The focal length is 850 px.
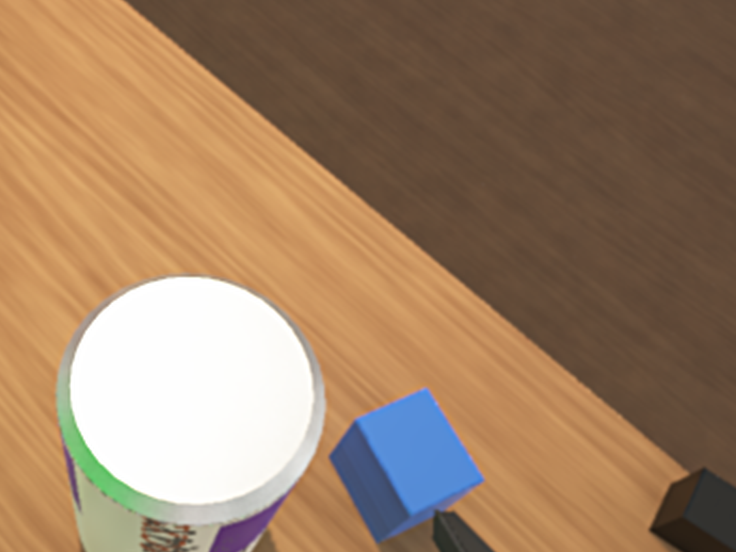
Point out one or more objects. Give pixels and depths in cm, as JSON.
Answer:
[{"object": "can", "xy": [184, 429], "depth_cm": 19.2}, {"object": "block", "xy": [404, 465], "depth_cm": 28.8}]

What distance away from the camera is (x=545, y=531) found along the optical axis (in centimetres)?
33.6

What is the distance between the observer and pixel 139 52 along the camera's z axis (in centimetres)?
40.5

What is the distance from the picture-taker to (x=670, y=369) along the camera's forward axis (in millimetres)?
1561

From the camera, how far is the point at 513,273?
1581mm

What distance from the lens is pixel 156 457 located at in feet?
0.61

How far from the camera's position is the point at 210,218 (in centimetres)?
36.7

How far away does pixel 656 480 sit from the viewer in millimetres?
359

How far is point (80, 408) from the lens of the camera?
7.38 inches
